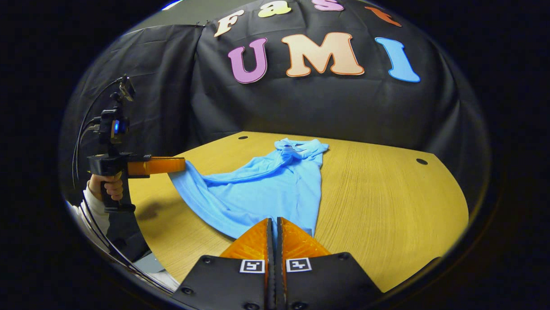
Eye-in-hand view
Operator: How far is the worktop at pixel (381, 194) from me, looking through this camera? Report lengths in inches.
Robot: 9.1 in
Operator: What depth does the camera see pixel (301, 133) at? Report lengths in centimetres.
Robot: 71.0 cm
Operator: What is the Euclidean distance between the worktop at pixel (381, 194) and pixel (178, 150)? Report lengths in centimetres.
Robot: 108.2 cm
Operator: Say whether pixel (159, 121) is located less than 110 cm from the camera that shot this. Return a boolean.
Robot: true
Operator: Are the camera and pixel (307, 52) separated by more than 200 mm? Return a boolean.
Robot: true
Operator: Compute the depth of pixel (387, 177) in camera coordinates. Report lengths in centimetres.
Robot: 28.4 cm
